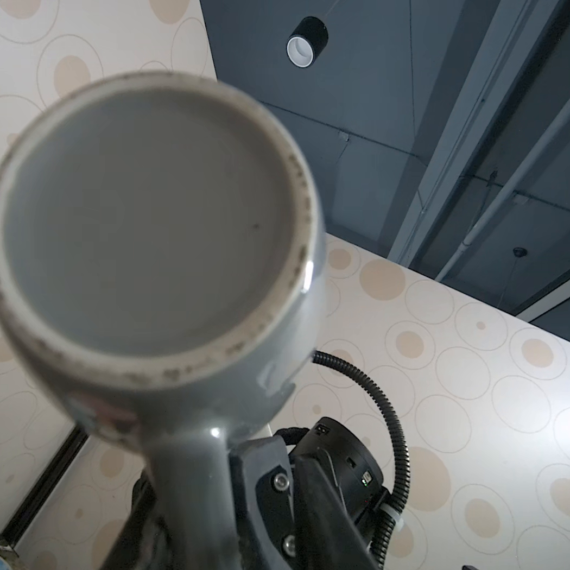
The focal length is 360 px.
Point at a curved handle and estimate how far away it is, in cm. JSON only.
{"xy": [196, 488], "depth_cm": 6.5}
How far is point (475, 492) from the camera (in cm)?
68.9
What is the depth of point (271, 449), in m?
0.165
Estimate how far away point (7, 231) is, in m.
0.060
